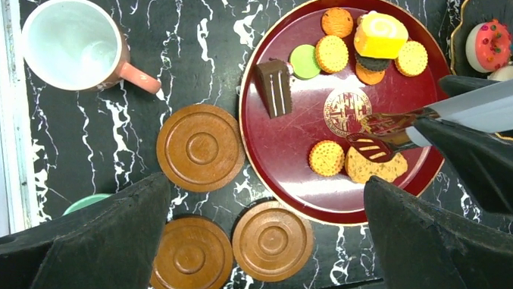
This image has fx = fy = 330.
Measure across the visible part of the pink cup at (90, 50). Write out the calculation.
Physical size ≈ 7.7 cm
Opposite edges: (90, 88), (92, 2)
Apparent size = sqrt((92 - 90)^2 + (88 - 2)^2) = 86 px
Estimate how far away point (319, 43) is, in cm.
41.5
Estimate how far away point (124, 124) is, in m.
0.397
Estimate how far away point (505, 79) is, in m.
0.454
